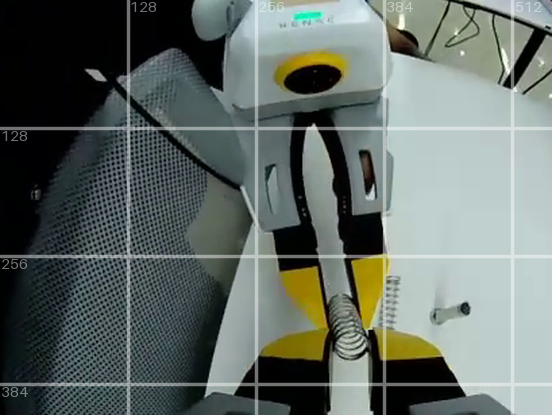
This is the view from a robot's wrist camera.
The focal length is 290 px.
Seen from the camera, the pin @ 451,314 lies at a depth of 19.0cm.
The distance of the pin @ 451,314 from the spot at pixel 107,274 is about 27.3cm.
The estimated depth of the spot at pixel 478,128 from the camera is 31.7cm.
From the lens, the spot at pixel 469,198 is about 27.2cm away.
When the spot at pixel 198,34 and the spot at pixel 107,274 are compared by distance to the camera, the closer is the spot at pixel 198,34.
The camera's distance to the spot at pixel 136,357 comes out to 20.3cm.
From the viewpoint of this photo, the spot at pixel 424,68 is 38.1cm away.
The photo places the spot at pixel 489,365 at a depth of 18.9cm.
